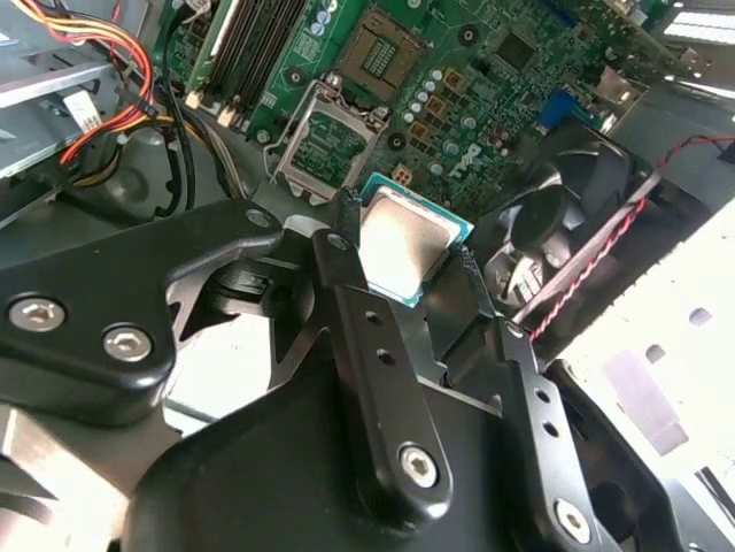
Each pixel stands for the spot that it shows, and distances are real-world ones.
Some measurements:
Query: Pixel (111, 128) is how far from pixel (589, 53)? Answer in a sentence.
Result: Taking depth into account, pixel (589, 53) and pixel (111, 128) are 11.1 inches apart.
Query: Pixel (358, 408) is how far from pixel (213, 296)? Answer in a sentence.
Result: Taking depth into account, pixel (213, 296) and pixel (358, 408) are 2.0 inches apart.
Query: Pixel (453, 196) is how far from pixel (714, 360)? Answer in a sentence.
Result: Taking depth into account, pixel (714, 360) and pixel (453, 196) are 12.2 inches apart.
Query: Report the depth value at pixel (589, 53). Answer in a sentence.
Result: From the look of it, pixel (589, 53) is 10.7 inches from the camera.
